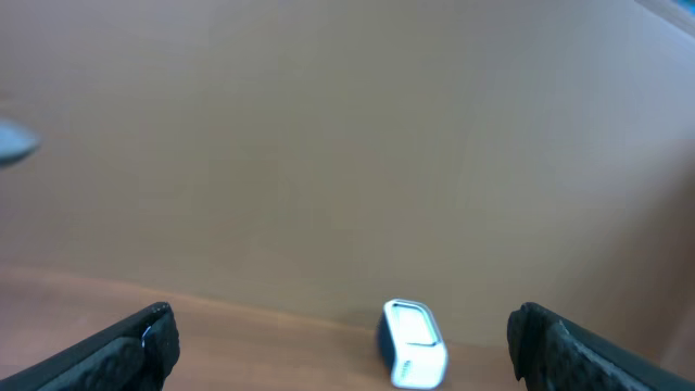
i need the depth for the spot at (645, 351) 861 millimeters from the camera.
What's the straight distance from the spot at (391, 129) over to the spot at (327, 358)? Around 392 millimeters, point to point.
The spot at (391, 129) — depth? That's 604 millimeters.
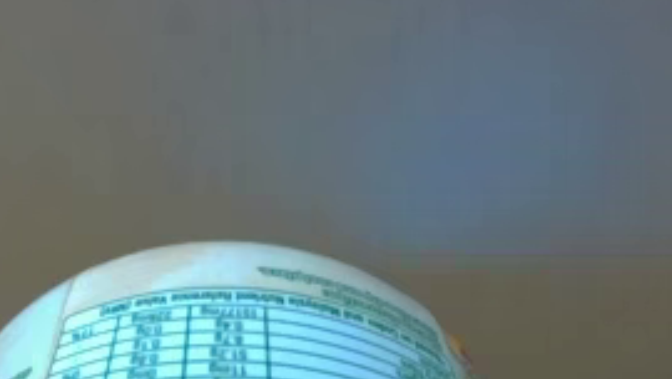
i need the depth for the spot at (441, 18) 203 millimeters from the camera.
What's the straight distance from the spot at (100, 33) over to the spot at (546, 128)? Around 122 millimeters, point to point.
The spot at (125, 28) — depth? That's 221 millimeters.
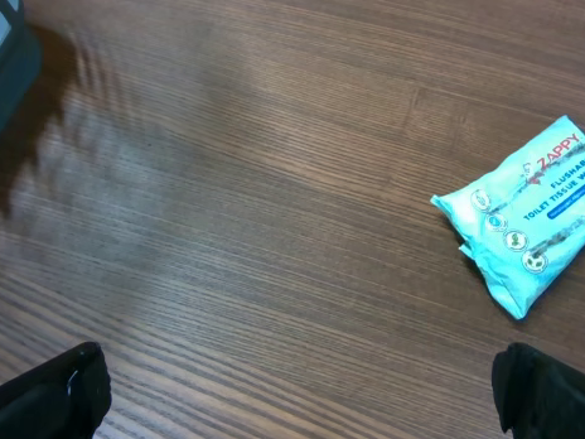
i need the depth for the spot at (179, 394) 239 millimeters from the camera.
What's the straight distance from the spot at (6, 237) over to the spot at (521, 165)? Around 331 millimeters, point to point.
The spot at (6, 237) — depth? That's 271 millimeters.
